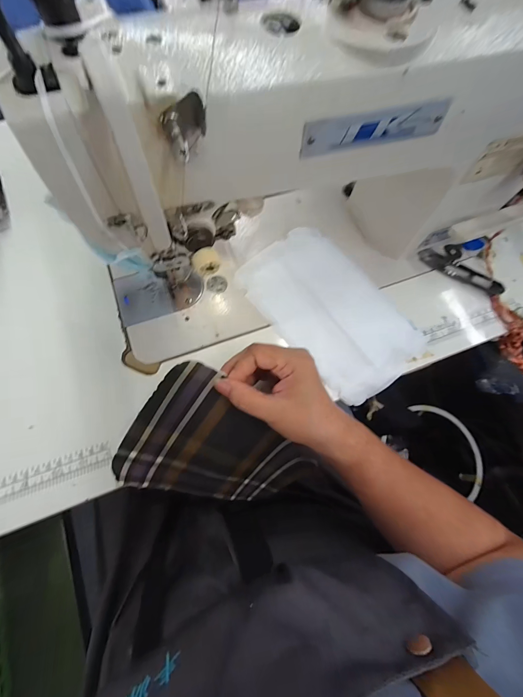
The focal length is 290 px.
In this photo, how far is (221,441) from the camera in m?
0.29

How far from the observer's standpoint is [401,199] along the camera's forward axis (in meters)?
0.33

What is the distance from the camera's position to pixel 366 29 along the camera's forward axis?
0.540 feet

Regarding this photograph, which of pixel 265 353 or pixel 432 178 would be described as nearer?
pixel 265 353

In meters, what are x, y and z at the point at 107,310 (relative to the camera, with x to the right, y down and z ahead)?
(-0.176, -0.044, 0.336)

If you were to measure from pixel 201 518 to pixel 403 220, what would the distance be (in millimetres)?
436

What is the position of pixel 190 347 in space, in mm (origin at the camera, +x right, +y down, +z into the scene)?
(-80, -1, 331)

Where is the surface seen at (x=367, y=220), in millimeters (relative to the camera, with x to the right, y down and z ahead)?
(136, -165, 378)

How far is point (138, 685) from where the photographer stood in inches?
7.34

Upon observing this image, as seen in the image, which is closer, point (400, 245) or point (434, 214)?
point (434, 214)

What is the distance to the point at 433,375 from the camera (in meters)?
1.09

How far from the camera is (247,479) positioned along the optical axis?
33.7 centimetres

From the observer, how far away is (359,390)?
32.2cm

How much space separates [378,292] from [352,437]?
0.18 metres

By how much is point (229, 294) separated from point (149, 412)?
6.51 inches

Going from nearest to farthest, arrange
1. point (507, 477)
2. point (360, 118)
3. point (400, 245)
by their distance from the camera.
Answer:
point (360, 118), point (400, 245), point (507, 477)

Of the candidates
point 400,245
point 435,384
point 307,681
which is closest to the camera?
point 307,681

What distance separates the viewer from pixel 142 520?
0.41 meters

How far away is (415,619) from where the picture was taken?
0.18 m

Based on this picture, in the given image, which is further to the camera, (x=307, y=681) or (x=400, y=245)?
(x=400, y=245)

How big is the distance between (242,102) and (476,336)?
34.7 cm

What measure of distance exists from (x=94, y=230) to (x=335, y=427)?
23.9 cm

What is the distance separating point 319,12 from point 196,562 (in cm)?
45.8
